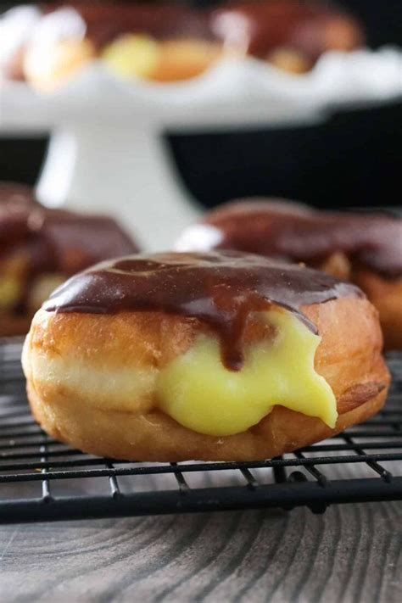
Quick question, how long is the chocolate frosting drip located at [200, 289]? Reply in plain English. I'd guess 7.5 centimeters.
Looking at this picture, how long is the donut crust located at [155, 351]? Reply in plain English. Around 8.9 centimeters long.
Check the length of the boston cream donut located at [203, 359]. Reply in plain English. close to 8.7 centimeters
